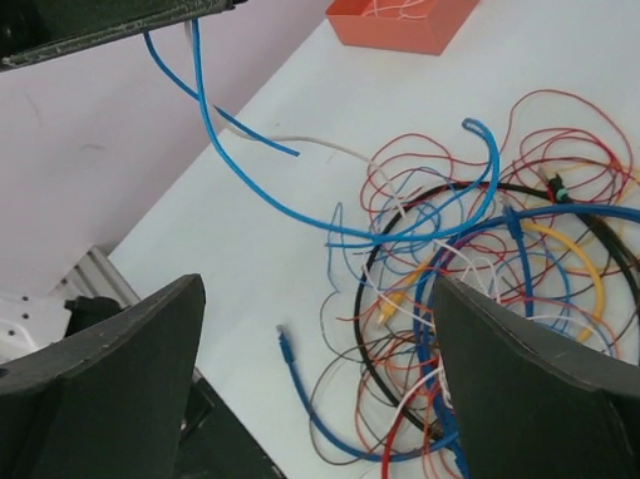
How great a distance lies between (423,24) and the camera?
634 mm

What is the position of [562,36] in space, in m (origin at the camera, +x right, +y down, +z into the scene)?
(0.295, -0.246, 0.585)

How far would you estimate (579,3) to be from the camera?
1.979 feet

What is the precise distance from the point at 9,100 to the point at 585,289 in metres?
0.718

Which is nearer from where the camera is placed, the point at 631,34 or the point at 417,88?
the point at 631,34

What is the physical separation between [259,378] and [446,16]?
0.518 m

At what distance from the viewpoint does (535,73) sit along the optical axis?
576 mm

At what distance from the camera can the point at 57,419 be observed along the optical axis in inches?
2.68

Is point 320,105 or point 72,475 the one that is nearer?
point 72,475

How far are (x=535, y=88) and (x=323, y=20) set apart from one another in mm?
480

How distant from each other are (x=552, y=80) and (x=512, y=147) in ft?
0.335

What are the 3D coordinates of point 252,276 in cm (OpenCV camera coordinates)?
(-8.3, 4.6, 61.0)

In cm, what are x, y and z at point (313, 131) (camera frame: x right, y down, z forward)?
(-1.0, -15.7, 70.5)

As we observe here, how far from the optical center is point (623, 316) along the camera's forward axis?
0.398m

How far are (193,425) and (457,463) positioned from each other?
0.931 ft

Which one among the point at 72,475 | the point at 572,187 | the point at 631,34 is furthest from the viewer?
the point at 631,34

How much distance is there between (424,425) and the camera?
1.333 ft

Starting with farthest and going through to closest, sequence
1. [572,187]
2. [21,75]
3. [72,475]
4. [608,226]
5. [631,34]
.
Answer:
[21,75], [631,34], [572,187], [608,226], [72,475]

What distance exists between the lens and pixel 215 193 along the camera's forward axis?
28.76 inches

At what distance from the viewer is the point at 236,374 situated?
0.545 meters

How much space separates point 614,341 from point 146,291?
563mm

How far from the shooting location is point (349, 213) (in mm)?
592

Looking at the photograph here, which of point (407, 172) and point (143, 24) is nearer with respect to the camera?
point (143, 24)
